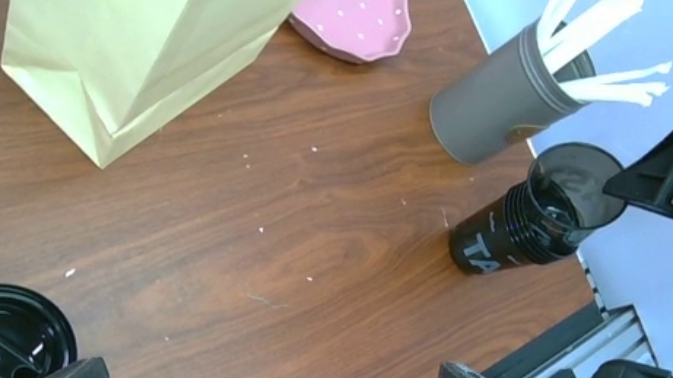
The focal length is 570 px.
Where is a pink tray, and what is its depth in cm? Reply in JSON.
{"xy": [352, 15], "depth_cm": 65.9}
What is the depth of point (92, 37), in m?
0.359
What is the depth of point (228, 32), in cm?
40.1
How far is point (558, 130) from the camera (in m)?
0.824
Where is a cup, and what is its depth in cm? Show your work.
Pixel: (536, 225)
Opposite edges: (469, 273), (614, 157)
Apparent span = sqrt((614 - 469)^2 + (273 - 157)^2) = 186 px
Physical span ≈ 18.7 cm
Distance from the camera = focal length * physical span / apparent span = 570 * 18.7 / 186 = 57.3 cm
